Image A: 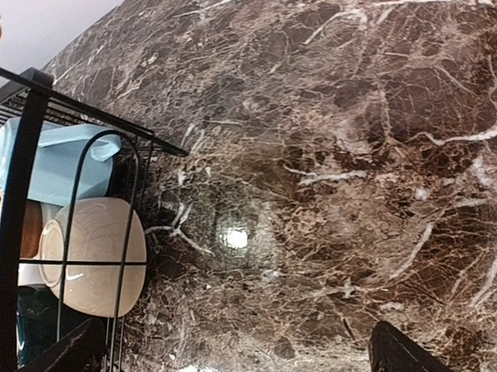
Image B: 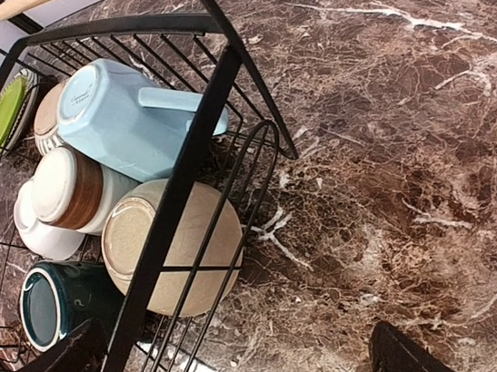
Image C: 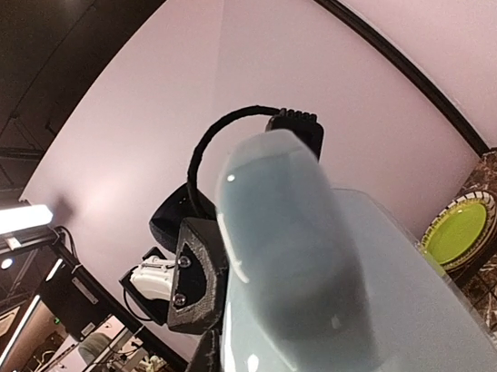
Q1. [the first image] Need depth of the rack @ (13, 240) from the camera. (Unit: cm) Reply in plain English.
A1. That's 13.4 centimeters.

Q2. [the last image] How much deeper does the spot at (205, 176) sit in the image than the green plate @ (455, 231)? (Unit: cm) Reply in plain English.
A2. The spot at (205, 176) sits 25.4 centimeters further back.

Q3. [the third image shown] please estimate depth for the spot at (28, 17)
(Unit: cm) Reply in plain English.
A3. 177.9 centimeters.

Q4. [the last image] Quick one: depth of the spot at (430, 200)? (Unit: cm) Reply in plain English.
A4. It's roughly 72.3 centimeters from the lens.

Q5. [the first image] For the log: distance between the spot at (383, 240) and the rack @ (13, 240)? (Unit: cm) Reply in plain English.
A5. Somewhere around 21.8 centimeters.

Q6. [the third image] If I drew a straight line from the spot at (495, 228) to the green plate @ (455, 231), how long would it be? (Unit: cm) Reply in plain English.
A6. Somewhere around 9.1 centimeters.

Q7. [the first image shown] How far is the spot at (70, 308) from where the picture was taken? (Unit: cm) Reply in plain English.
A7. Roughly 24.3 centimeters from the viewpoint.

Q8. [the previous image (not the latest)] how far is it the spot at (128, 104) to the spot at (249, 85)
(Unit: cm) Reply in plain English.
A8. Just about 14.4 centimeters.

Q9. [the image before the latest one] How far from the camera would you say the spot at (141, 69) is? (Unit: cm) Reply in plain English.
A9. Roughly 37.6 centimeters from the viewpoint.

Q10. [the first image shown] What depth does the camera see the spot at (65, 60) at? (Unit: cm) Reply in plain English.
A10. Depth: 49.6 centimeters.

